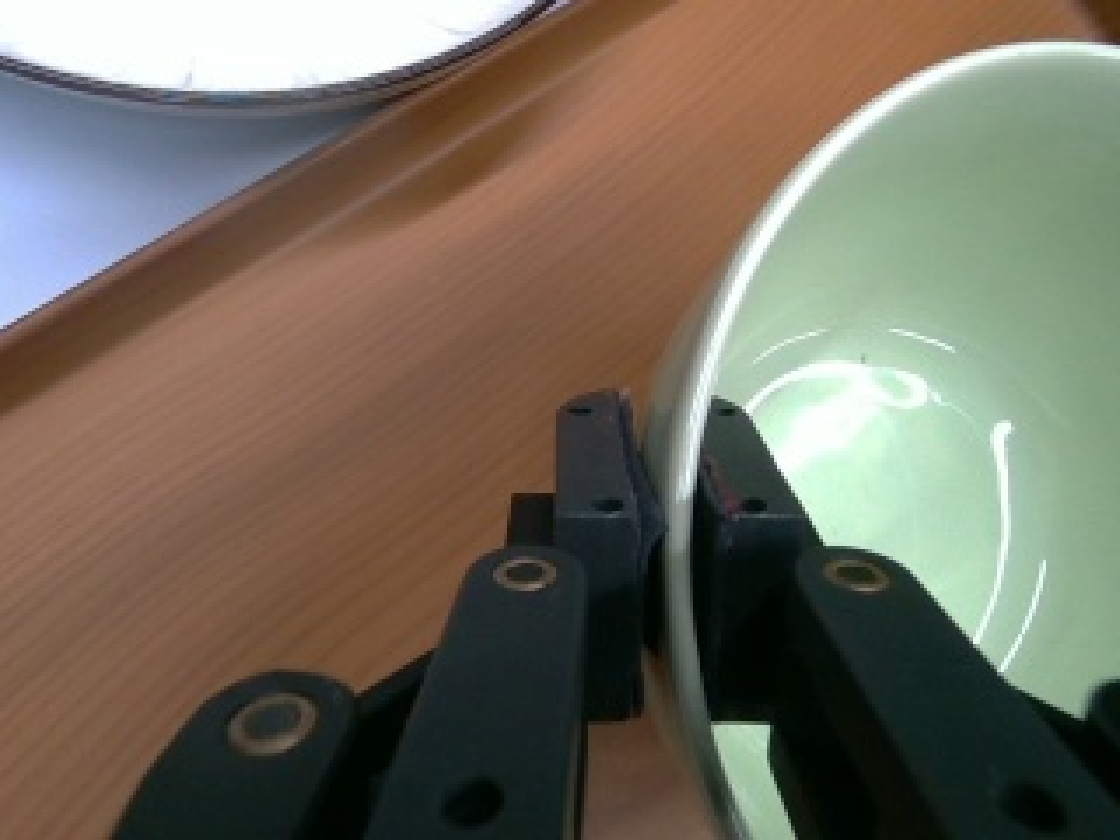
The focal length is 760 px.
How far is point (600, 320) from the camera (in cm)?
16.6
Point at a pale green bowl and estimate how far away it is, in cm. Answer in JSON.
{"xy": [999, 323], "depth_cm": 16.6}
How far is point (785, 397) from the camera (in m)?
0.17
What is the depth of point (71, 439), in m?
0.13
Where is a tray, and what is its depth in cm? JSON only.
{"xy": [176, 498], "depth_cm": 13.5}
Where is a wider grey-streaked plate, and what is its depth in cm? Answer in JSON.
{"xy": [257, 54], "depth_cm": 14.6}
